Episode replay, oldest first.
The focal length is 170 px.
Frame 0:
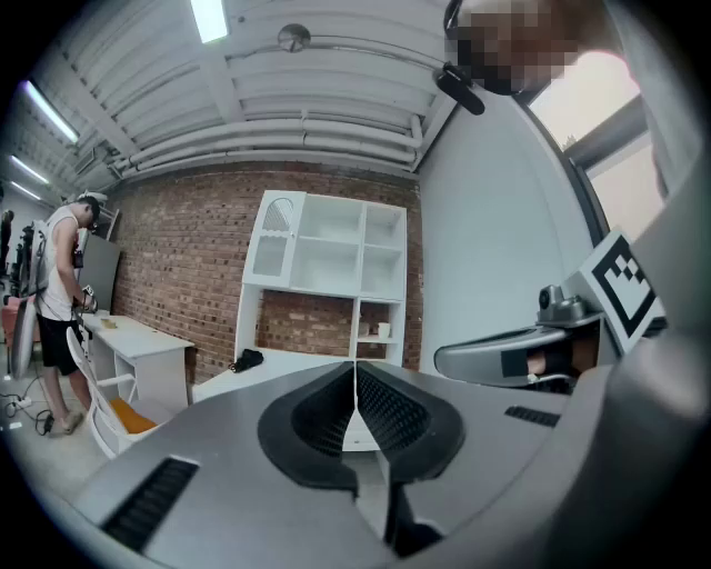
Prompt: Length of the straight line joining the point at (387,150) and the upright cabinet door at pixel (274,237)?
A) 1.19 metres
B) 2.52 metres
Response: A) 1.19 metres

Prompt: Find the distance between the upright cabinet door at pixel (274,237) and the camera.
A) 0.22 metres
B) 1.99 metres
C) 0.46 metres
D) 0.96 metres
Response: D) 0.96 metres

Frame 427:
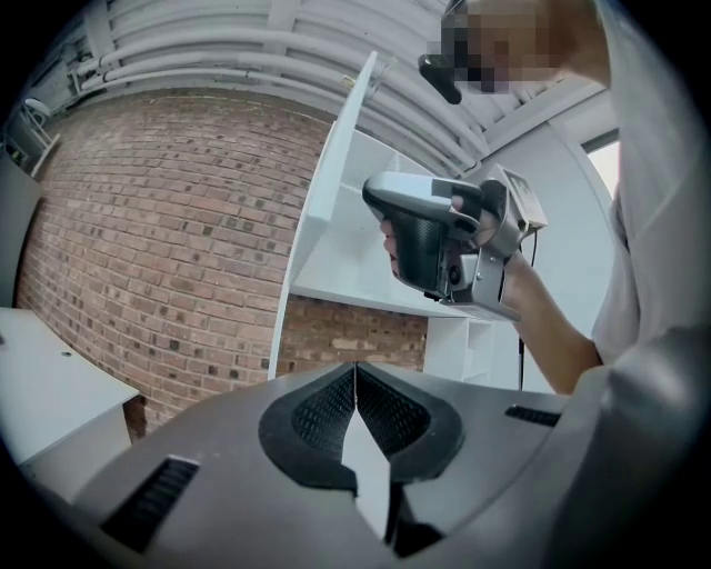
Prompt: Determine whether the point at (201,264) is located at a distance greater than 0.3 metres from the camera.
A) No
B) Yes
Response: B) Yes

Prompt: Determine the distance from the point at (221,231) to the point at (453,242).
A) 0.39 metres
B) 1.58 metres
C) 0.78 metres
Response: C) 0.78 metres

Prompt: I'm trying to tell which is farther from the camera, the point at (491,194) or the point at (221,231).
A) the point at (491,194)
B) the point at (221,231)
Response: B) the point at (221,231)

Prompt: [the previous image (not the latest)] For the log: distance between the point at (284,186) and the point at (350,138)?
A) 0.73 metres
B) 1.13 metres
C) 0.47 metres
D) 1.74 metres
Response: A) 0.73 metres

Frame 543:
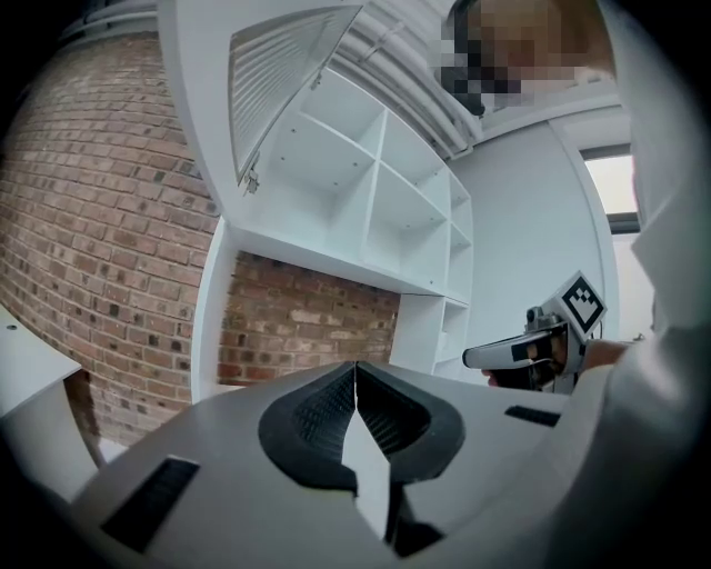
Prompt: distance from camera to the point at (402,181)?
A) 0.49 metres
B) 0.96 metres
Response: A) 0.49 metres

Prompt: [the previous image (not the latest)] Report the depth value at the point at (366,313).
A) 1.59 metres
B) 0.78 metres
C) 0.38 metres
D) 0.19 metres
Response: B) 0.78 metres

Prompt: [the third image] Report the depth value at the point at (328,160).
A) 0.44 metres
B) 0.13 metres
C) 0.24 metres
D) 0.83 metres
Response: A) 0.44 metres

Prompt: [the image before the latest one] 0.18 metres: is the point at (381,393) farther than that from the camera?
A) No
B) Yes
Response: A) No

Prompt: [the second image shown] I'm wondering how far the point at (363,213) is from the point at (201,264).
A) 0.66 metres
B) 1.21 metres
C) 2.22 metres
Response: A) 0.66 metres

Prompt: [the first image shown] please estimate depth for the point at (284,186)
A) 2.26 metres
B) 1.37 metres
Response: B) 1.37 metres

